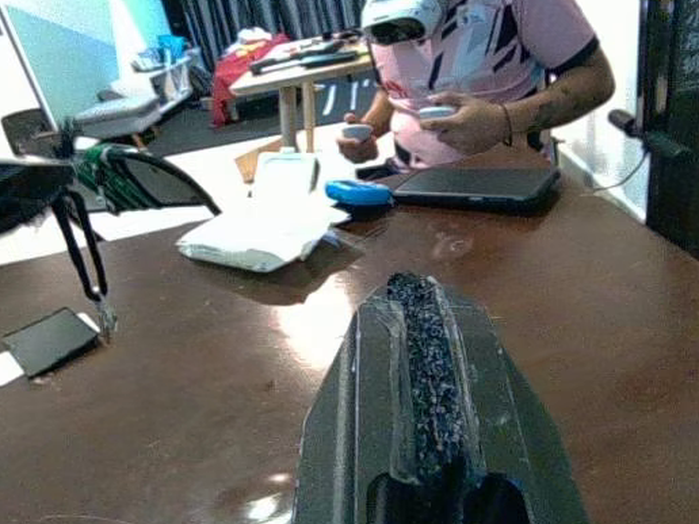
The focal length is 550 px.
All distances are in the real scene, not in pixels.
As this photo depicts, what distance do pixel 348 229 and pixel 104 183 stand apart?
2.170ft

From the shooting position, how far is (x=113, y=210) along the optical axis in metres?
1.044

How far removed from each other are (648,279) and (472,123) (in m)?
0.492

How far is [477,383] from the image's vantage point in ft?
0.248

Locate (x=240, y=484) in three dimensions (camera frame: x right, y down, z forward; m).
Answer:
(-0.055, 0.111, 0.280)

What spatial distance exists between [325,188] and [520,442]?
1.575ft

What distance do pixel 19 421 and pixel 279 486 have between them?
20.7 centimetres

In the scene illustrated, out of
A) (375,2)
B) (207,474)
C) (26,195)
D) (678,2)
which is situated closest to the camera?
(26,195)

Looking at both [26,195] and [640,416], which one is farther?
[640,416]

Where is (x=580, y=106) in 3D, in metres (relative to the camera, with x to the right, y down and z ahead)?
(0.350, -0.237, 0.814)

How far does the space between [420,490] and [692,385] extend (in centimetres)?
25.8

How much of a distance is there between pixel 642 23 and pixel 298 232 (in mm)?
614

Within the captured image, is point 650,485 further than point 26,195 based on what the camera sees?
Yes

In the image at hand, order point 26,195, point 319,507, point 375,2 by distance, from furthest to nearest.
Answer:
point 375,2 > point 26,195 > point 319,507

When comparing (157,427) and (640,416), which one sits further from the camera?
(157,427)

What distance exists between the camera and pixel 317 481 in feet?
0.224

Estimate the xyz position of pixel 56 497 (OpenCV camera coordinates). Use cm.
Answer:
(-15.7, 12.5, 29.9)

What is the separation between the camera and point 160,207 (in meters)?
1.035

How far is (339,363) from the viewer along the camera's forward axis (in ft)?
0.281

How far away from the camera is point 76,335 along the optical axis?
1.459 feet

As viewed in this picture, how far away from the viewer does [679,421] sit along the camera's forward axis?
251 mm

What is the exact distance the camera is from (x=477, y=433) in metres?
0.069

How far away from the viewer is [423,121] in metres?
0.808
